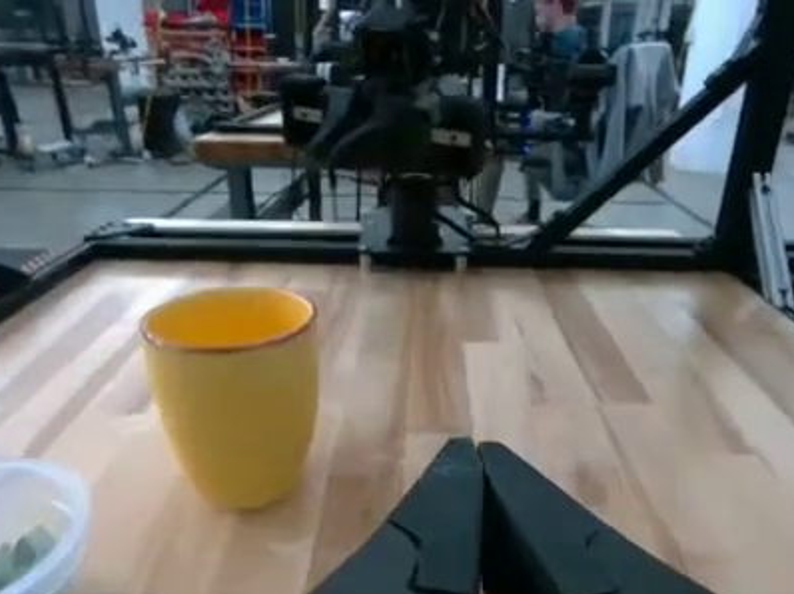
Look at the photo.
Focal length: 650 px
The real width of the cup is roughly 8.0 centimeters.
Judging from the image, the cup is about 12.0 centimeters long.
